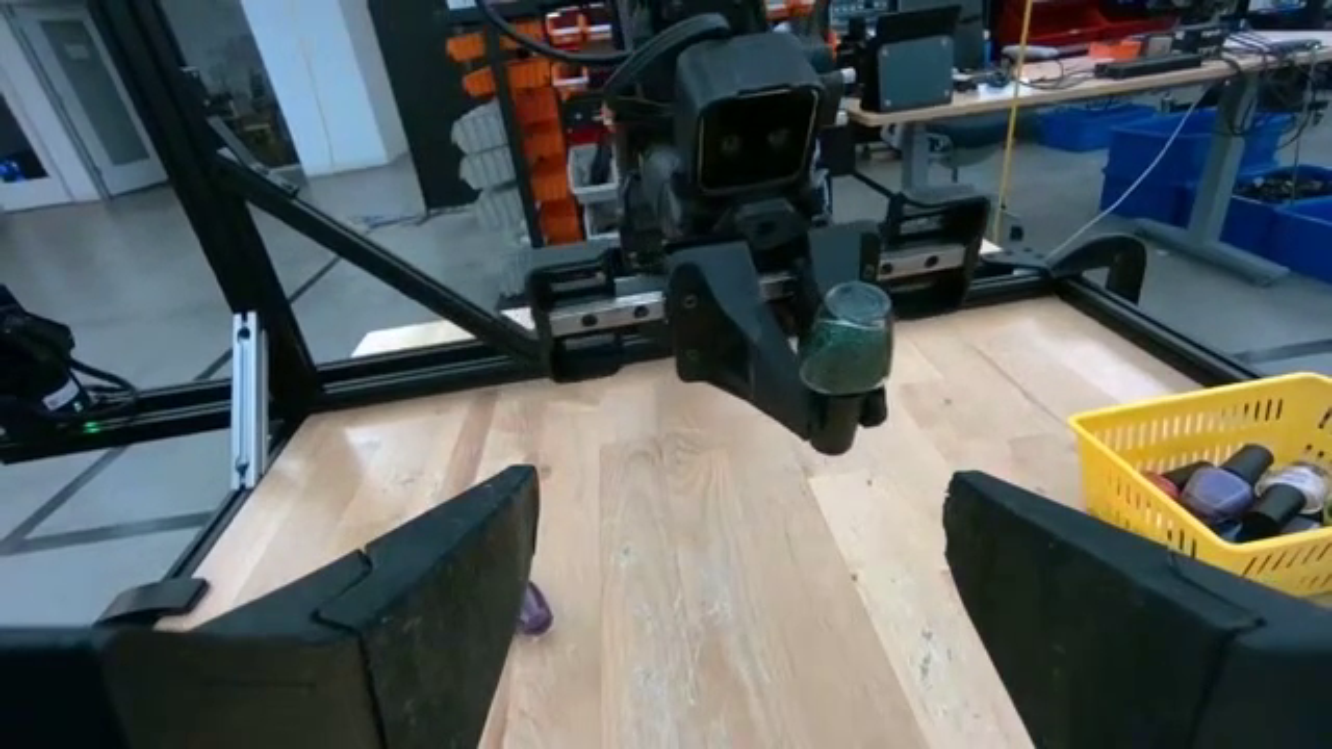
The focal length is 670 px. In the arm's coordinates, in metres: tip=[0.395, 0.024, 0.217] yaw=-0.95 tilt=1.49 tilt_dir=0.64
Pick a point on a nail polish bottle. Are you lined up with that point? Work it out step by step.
Nail polish bottle: pixel (1218, 489)
Spot straight below the gripper: below the picture
Offset right in the picture ≈ 0.247 m
Offset up in the picture ≈ 0.196 m
Picture right, in the arm's axes = (cos(yaw), sin(yaw)) = (cos(-0.95), sin(-0.95)) = (0.582, -0.813)
Picture up, in the arm's axes = (-sin(yaw), cos(yaw)) = (0.813, 0.582)
Move = offset right × picture right + offset up × picture up = 0.247 × (0.582, -0.813) + 0.196 × (0.813, 0.582) = (0.303, -0.087) m
Target = tip + move = (0.395, 0.024) + (0.303, -0.087) = (0.698, -0.063) m
Length of the move = √(0.303² + (-0.087)²) = 0.315 m
Lined up (within 0.02 m)? 0.315 ≥ 0.02, so no
